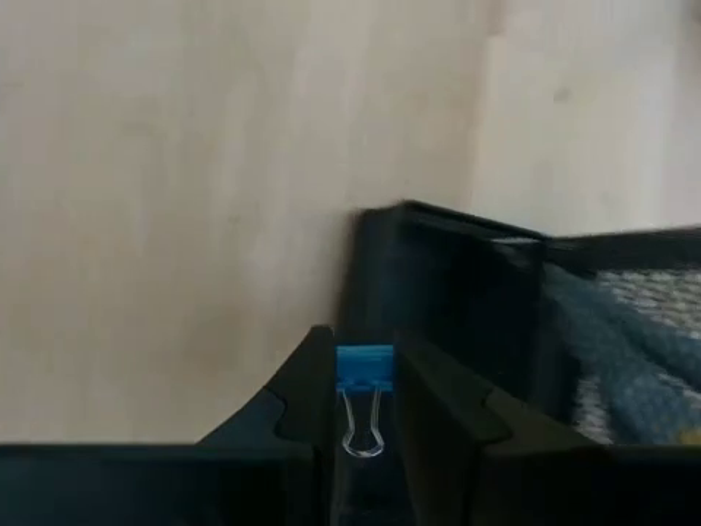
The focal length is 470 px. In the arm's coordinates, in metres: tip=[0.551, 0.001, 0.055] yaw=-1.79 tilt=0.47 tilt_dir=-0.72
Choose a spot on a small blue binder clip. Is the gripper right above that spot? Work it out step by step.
Small blue binder clip: pixel (364, 360)
Going straight down, the gripper lands at: (358, 345)
Gap right in the image ≈ -0.003 m
Gap up in the image ≈ -0.002 m
Image right, in the arm's axes = (cos(yaw), sin(yaw)) = (cos(-1.79), sin(-1.79)) = (-0.217, -0.976)
Image up, in the arm's axes = (-sin(yaw), cos(yaw)) = (0.976, -0.217)
Move = gap right × image right + gap up × image up = -0.003 × (-0.217, -0.976) + (-0.002) × (0.976, -0.217) = (-0.001, 0.003) m
New position = tip + move = (0.551, 0.001) + (-0.001, 0.003) = (0.550, 0.004) m
Length of the move = √((-0.001)² + 0.003²) = 0.003 m
Lined up (within 0.02 m)? 0.003 < 0.02, so yes
